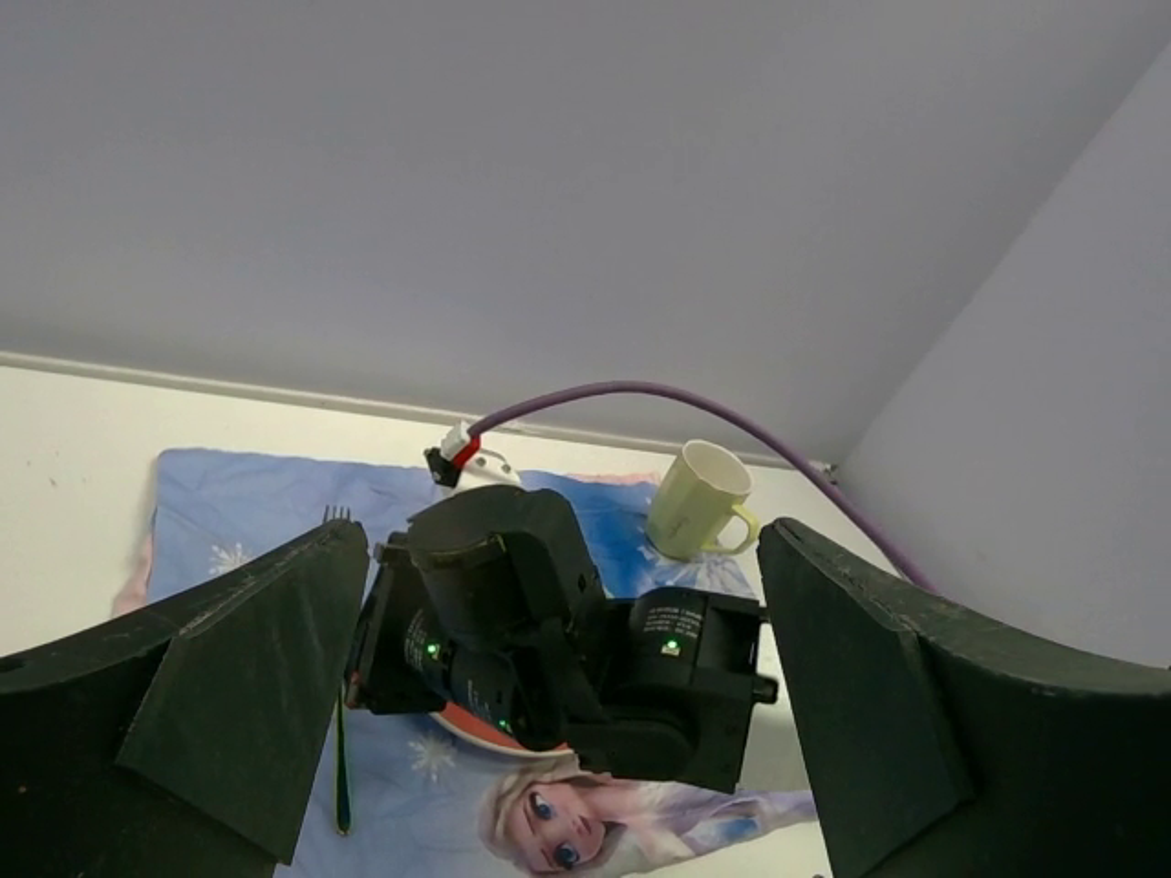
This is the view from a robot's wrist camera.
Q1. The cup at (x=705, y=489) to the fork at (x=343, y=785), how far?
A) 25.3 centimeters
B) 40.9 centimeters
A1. B)

